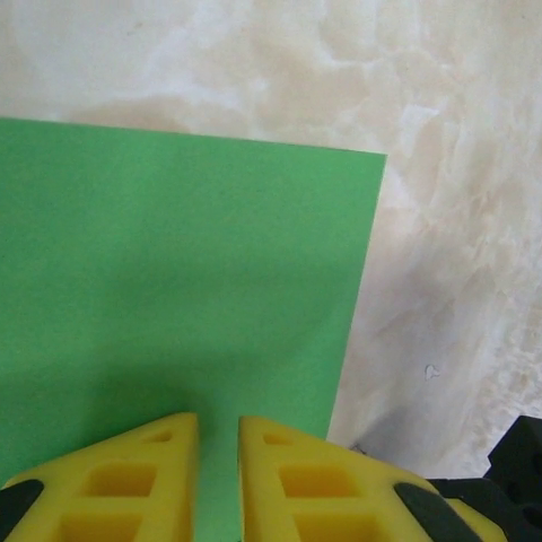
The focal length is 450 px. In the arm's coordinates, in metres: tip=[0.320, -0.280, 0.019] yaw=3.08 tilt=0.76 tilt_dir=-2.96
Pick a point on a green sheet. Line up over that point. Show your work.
Green sheet: pixel (82, 282)
Where the gripper would land: (208, 429)
Error right in the picture ≈ -0.025 m
Error up in the picture ≈ 0.039 m
Picture right, in the arm's axes = (cos(yaw), sin(yaw)) = (cos(3.08), sin(3.08)) = (-0.998, 0.062)
Picture up, in the arm's axes = (-sin(yaw), cos(yaw)) = (-0.062, -0.998)
Move = error right × picture right + error up × picture up = -0.025 × (-0.998, 0.062) + 0.039 × (-0.062, -0.998) = (0.023, -0.040) m
Target = tip + move = (0.320, -0.280) + (0.023, -0.040) = (0.343, -0.320) m
Distance to move = √(0.023² + (-0.040)²) = 0.046 m
Already lined up (within 0.02 m)? 0.046 ≥ 0.02, so no
